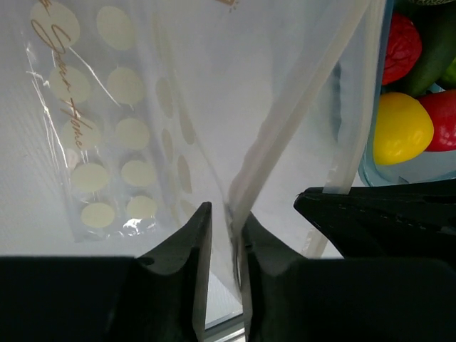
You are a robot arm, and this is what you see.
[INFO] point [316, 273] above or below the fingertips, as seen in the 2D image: below
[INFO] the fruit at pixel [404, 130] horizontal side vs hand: right
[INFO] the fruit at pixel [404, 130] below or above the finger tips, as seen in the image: above
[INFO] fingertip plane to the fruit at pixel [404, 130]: 5.3 in
